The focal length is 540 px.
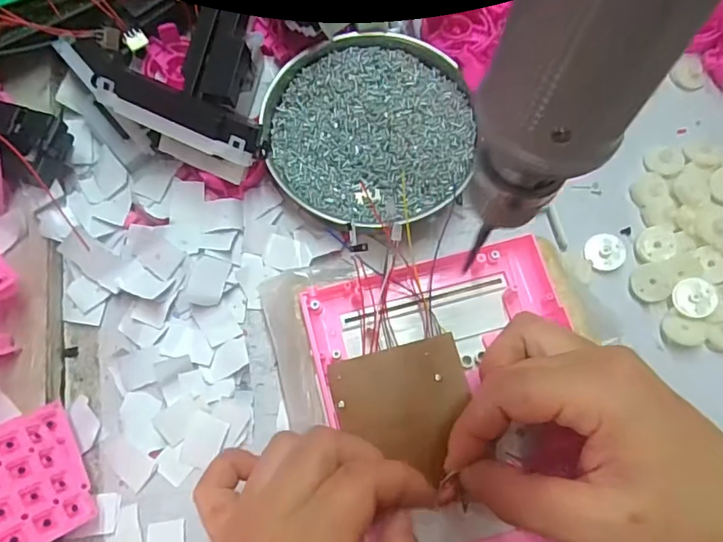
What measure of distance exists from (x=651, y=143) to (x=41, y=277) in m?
0.39

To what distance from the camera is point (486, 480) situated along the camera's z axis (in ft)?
0.71

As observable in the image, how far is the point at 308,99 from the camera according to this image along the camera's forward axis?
356mm

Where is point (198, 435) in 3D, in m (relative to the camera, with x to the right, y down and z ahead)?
(-0.091, 0.092, 0.300)

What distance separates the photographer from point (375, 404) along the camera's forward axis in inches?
10.70

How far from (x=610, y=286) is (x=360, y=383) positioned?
6.54 inches

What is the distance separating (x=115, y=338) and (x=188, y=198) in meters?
0.10

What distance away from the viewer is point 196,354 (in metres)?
0.31

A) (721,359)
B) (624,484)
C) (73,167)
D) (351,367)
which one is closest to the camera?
(624,484)

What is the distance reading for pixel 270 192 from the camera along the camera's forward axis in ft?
1.12

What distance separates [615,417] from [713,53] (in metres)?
0.30

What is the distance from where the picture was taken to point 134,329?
322 millimetres

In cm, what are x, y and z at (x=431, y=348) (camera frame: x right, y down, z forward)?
(3.6, 4.0, 28.0)

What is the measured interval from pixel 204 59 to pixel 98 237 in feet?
0.42

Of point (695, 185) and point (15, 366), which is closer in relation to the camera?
point (15, 366)

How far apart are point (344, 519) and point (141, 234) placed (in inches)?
8.24

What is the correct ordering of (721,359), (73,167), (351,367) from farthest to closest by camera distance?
(73,167) → (721,359) → (351,367)

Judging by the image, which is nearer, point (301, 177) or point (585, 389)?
point (585, 389)

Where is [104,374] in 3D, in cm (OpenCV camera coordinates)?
(-15.1, 6.1, 31.7)

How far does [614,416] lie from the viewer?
0.19 m

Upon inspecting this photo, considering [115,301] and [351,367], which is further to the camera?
[115,301]

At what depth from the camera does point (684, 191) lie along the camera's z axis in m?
0.34

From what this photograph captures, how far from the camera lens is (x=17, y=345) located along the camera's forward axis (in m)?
0.31
